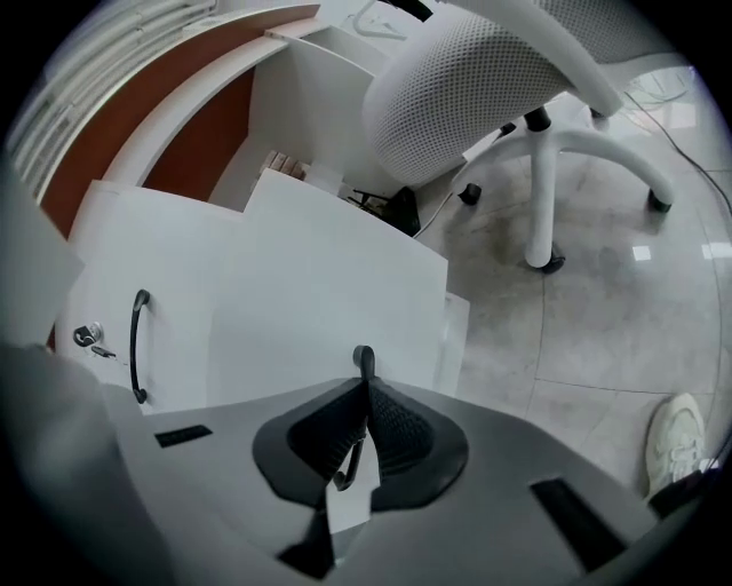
| distance camera to the spot at pixel column 525, row 341 | 27.7 centimeters |
| d(the spot at pixel column 485, row 220, the spot at pixel column 487, row 187) | 11.3 centimeters |
| deeper object, the spot at pixel column 451, row 202 vs the spot at pixel column 515, row 341 | The spot at pixel column 451, row 202 |
